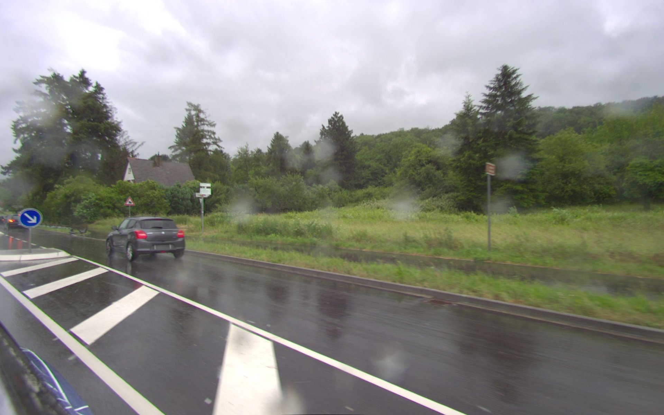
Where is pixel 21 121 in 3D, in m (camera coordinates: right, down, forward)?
(-47.49, -12.81, 53.65)

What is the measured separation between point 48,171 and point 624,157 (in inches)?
2998

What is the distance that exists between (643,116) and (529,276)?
2080 inches

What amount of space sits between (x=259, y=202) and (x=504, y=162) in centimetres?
3005

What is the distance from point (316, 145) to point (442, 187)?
35870 millimetres

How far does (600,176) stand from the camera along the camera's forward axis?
140 feet

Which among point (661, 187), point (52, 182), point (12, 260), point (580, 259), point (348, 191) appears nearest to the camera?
point (580, 259)

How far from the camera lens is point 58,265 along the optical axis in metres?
10.8

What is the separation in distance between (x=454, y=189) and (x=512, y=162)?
37.1 ft

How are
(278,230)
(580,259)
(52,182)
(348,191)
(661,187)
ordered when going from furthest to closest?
(348,191), (52,182), (661,187), (278,230), (580,259)

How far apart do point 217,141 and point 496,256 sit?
208 ft

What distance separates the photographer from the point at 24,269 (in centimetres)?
968

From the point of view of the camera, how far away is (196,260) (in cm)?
1124

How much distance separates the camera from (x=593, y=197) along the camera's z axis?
1648 inches

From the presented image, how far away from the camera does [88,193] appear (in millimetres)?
37116

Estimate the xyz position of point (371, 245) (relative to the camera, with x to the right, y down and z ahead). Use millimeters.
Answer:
(1785, 1547, 13911)

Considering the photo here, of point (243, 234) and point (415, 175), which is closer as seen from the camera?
point (243, 234)

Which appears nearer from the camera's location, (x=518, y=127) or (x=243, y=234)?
(x=243, y=234)

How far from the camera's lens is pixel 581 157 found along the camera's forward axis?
1579 inches

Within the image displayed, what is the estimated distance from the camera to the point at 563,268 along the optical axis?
881cm

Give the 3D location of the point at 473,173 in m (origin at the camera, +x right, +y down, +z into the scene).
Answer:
(17.35, -3.79, 40.73)

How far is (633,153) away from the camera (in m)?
41.6
